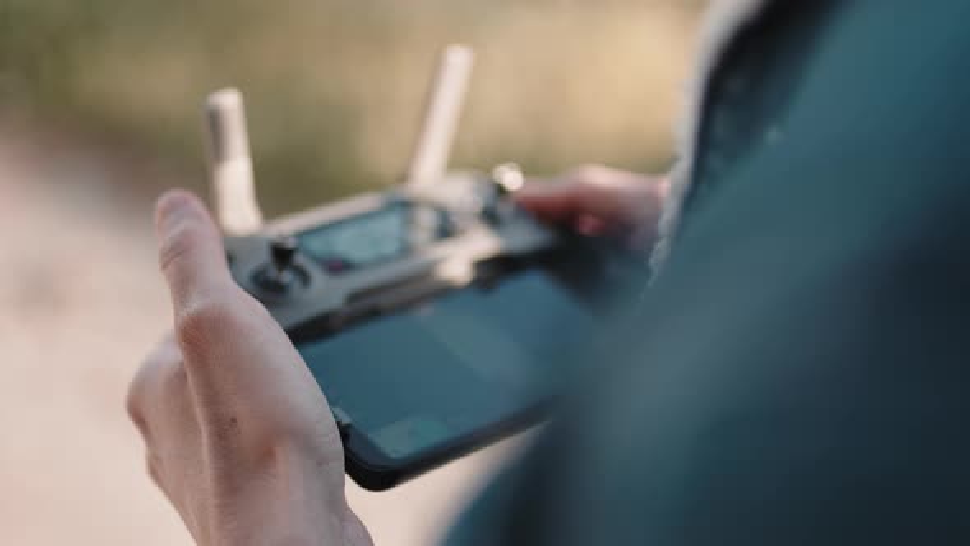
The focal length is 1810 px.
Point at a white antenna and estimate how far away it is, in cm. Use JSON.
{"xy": [232, 165], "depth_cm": 78.3}
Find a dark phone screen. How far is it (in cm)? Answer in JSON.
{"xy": [452, 362], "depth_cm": 73.1}
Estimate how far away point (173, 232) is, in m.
0.661
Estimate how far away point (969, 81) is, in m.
0.470
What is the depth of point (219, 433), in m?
0.600
